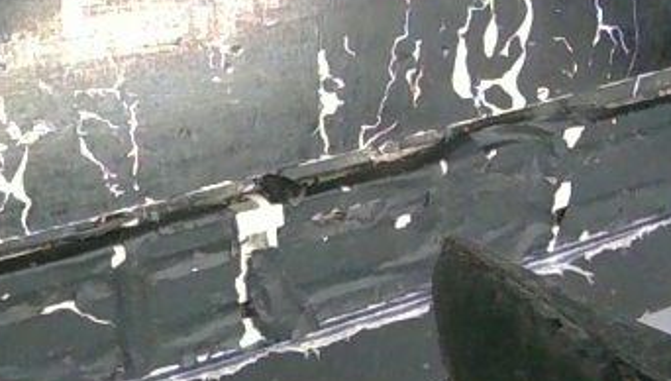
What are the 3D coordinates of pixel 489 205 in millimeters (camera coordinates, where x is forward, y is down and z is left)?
(404, 6, -67)

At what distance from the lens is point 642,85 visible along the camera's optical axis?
427mm

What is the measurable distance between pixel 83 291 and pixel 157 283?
30mm

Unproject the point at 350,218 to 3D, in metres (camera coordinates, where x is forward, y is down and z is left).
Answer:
(0.365, 0.012, -0.005)

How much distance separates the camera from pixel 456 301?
13.9 cm

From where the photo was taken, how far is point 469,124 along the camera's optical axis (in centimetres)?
38.2

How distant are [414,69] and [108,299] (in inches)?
5.99

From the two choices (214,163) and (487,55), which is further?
(487,55)

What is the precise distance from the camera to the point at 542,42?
1.252 ft

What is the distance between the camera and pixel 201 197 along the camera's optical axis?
1.058ft

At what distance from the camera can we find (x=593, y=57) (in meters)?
0.402

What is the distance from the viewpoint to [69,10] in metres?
0.268

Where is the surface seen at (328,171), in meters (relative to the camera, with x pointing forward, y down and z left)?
(0.351, -0.008, 0.004)

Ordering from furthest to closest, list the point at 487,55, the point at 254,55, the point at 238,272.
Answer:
the point at 487,55 → the point at 238,272 → the point at 254,55

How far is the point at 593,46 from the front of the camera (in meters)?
0.399

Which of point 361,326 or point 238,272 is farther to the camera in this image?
point 361,326

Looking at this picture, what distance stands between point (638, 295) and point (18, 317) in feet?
1.060

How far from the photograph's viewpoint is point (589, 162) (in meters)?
0.428

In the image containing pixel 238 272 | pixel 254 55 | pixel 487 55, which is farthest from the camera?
pixel 487 55

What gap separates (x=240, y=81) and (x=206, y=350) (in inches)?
4.48

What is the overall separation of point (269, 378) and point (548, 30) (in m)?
0.191

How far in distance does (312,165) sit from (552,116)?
125 millimetres

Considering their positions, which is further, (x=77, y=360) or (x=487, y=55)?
(x=487, y=55)
